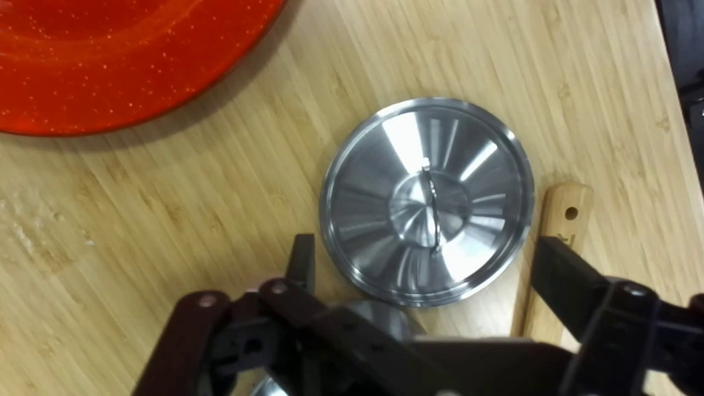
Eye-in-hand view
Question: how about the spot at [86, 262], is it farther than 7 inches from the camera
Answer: yep

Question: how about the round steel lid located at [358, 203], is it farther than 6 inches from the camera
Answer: yep

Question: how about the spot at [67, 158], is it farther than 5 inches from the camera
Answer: yep

